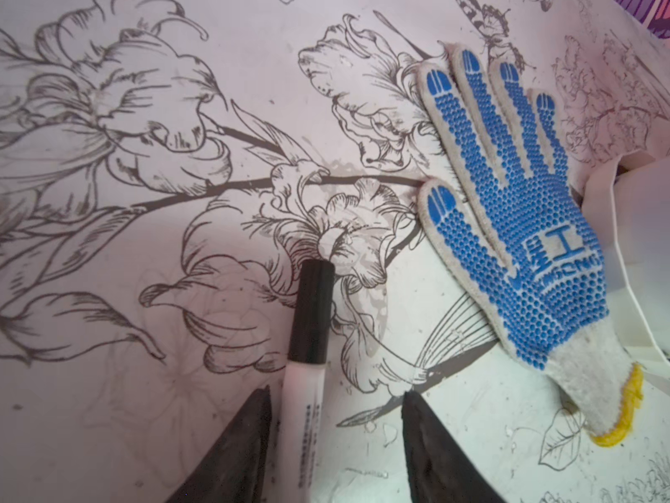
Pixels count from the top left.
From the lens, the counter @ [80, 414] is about 8 cm away.
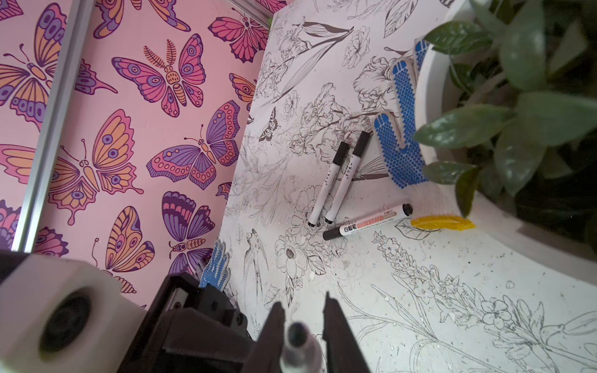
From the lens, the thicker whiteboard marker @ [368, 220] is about 30 cm away.
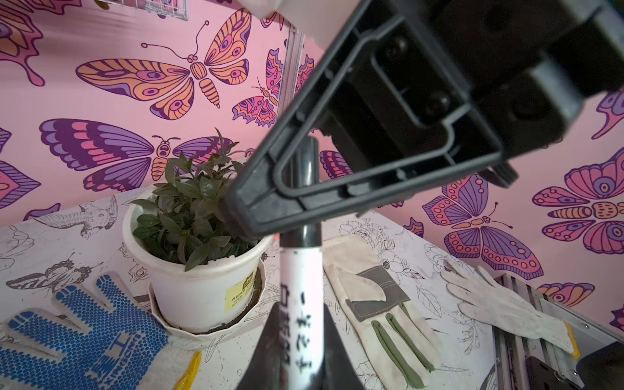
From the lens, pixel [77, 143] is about 39 cm away.
